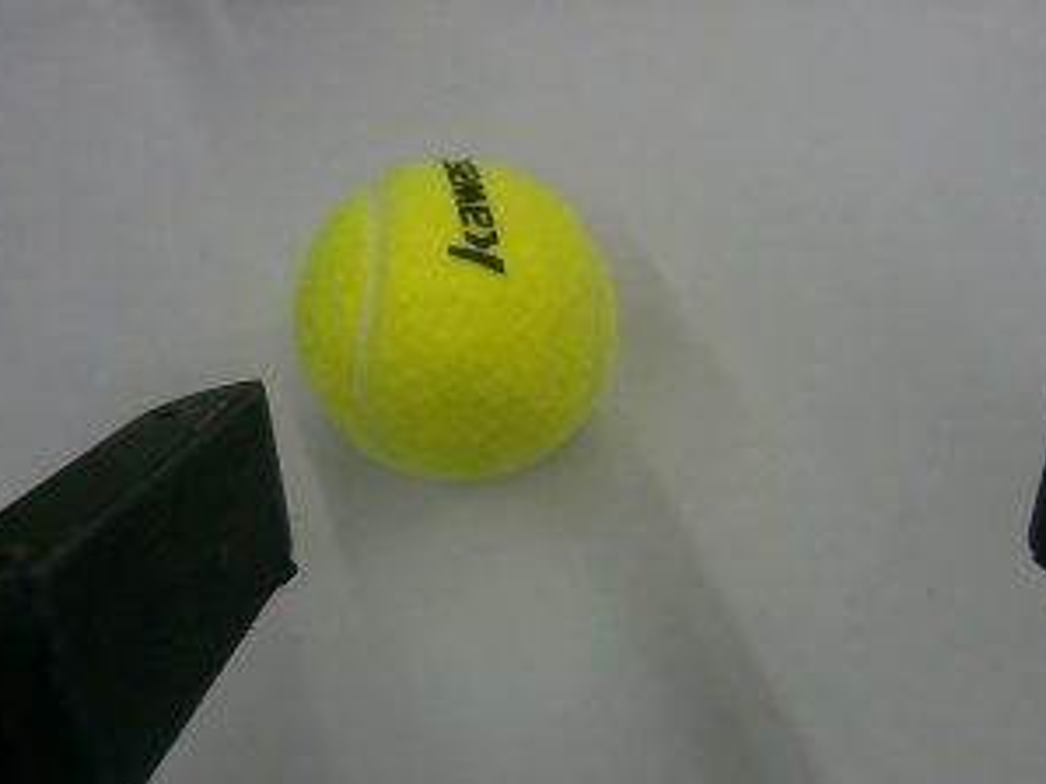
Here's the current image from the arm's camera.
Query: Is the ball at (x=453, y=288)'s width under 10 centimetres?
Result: Yes
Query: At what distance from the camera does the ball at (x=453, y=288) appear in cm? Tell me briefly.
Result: About 13.5 centimetres.
